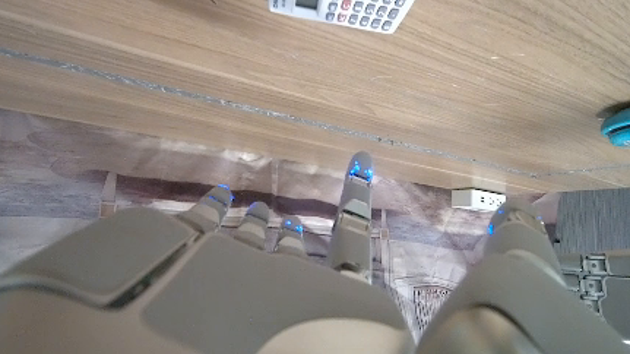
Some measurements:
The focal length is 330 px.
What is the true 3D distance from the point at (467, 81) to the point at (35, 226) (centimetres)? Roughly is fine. That's roughly 65cm.
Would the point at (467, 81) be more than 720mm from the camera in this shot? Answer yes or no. No
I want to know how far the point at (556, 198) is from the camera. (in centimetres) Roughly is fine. Roughly 96cm from the viewpoint.
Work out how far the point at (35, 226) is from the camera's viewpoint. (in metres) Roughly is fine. Its depth is about 0.54m.
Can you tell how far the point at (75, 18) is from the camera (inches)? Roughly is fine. I'd say 10in.
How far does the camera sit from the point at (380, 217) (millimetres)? The point at (380, 217) sits about 821mm away.
